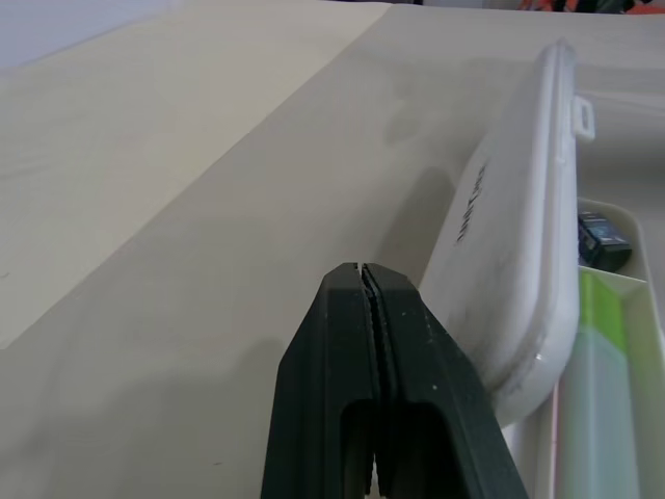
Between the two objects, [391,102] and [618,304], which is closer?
[618,304]

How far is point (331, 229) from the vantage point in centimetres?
25.9

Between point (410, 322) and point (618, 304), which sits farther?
point (618, 304)

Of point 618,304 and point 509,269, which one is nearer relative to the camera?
point 509,269

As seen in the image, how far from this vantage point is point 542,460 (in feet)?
0.464

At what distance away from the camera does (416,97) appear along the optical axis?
0.399 m

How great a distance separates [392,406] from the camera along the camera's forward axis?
2.34 inches

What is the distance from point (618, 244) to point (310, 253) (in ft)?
0.545

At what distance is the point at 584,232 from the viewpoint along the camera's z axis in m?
0.221

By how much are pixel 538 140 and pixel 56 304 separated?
10.03 inches

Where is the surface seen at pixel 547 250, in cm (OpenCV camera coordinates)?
(4.8, 0.0, 9.0)

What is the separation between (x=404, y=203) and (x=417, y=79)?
0.220 metres

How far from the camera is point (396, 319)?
68mm

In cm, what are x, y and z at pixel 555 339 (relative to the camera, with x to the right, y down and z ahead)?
(4.0, 1.6, 7.3)

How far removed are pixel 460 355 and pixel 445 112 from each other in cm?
34.7

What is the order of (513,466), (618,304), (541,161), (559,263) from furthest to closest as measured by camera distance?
(618,304) > (541,161) > (559,263) > (513,466)

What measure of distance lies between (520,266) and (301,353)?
52 mm

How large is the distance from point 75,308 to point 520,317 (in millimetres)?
236

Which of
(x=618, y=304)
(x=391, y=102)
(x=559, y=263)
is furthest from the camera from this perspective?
(x=391, y=102)

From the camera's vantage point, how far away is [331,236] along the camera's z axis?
9.97 inches

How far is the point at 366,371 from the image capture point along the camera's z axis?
6.0 cm

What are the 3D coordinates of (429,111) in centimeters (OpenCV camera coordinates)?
(9.0, -12.8, 37.5)

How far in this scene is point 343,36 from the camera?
1.813ft
